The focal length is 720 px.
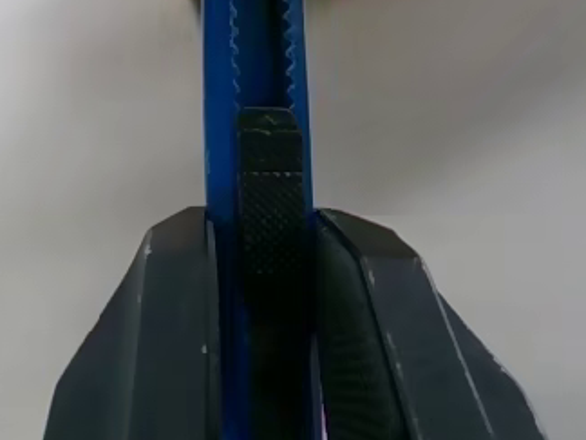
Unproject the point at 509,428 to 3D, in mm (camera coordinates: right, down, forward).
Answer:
(18, 18, 64)

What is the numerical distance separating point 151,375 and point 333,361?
0.024 m

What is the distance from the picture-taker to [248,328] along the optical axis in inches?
3.40

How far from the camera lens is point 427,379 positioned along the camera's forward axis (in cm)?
6.5

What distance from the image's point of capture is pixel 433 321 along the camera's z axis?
70 mm

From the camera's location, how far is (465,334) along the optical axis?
2.79 inches

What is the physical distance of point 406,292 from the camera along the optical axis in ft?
0.241

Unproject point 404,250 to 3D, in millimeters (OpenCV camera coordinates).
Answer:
(12, 3, 81)

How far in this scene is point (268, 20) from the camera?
9.9 centimetres

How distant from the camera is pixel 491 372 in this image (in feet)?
0.221

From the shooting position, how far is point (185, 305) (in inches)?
2.73

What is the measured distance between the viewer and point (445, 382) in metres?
0.065

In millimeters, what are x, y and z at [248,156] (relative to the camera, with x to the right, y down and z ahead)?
(-6, -8, 89)
